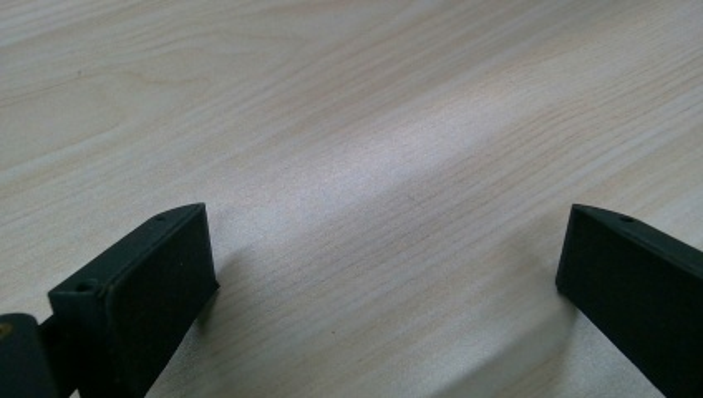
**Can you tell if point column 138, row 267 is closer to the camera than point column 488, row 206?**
yes

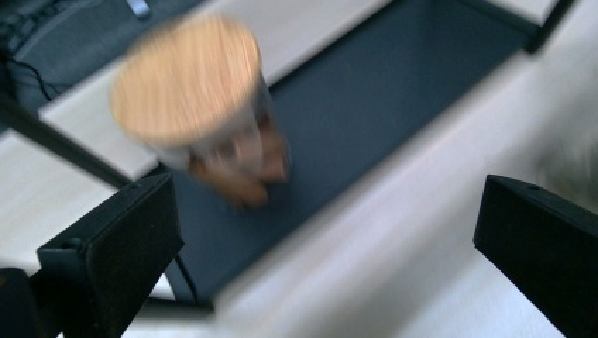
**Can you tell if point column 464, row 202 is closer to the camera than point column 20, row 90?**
yes

